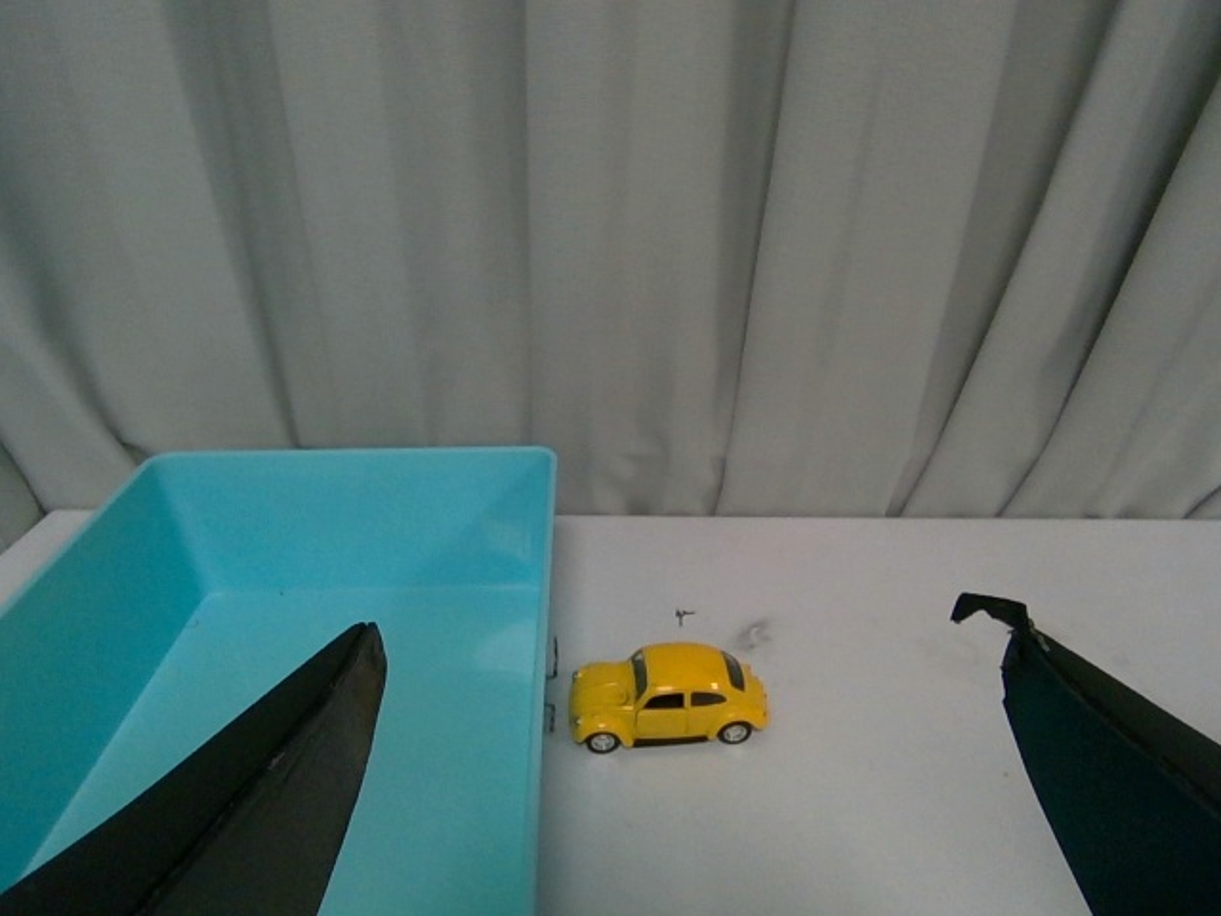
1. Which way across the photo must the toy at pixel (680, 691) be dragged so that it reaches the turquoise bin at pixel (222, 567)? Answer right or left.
left
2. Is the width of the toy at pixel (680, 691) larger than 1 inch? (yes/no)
yes
